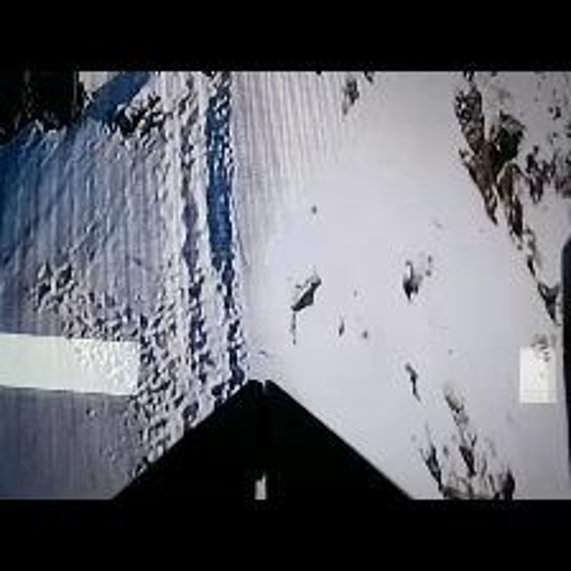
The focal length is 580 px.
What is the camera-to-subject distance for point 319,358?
0.288m

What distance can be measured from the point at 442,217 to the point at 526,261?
0.151 feet

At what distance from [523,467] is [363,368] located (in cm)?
9.4

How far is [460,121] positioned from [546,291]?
3.64 inches

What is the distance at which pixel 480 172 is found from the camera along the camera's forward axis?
0.281 m

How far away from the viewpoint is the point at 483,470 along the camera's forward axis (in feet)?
0.952

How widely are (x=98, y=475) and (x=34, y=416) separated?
44 mm

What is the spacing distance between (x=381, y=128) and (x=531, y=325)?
0.394ft

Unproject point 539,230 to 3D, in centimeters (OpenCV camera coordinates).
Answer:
(14.0, -4.2, 28.2)

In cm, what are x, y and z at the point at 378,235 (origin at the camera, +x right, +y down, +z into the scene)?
(6.3, -4.0, 28.4)

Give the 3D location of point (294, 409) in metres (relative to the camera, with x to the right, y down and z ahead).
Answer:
(0.011, 0.022, 0.142)

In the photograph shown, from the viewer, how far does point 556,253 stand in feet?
0.929

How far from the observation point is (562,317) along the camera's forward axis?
285 mm

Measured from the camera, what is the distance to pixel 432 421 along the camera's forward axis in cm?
28.9

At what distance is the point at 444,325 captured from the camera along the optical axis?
0.286 metres

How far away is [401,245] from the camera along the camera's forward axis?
0.284m

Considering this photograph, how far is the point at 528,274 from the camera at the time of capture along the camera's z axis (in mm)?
284

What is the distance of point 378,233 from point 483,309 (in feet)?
0.207
